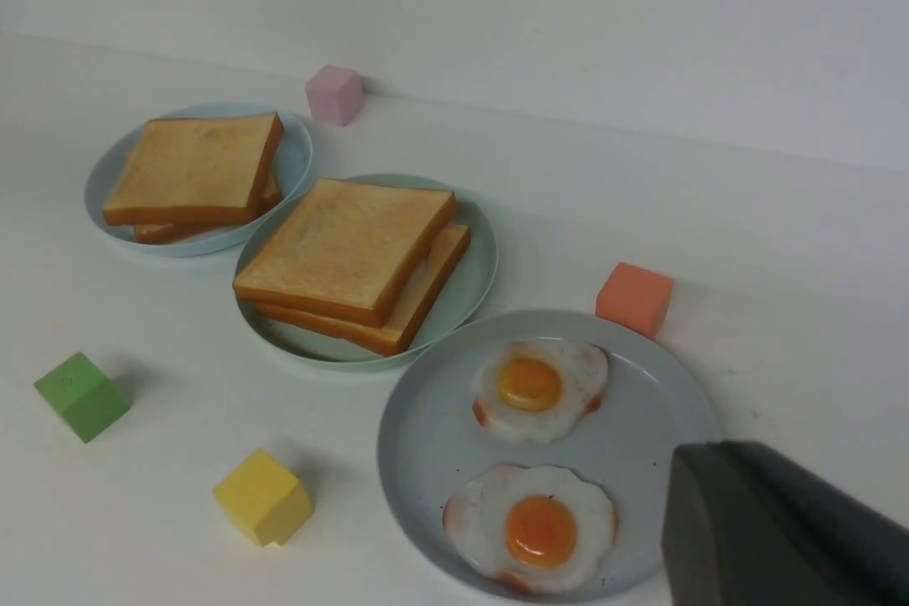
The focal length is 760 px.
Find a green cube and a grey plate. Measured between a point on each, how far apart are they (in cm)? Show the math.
Green cube: pixel (75, 388), depth: about 46.5 cm
Grey plate: pixel (438, 451), depth: about 44.2 cm
Gap in the image plane: about 22.2 cm
Depth gap = 46.5 - 44.2 = 2.3 cm
Straight-line distance = sqrt(gap in the image plane^2 + depth gap^2) = sqrt(22.2^2 + 2.3^2) = 22.3 cm
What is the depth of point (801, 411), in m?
0.434
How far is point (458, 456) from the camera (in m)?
0.439
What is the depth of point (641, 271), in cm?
47.2
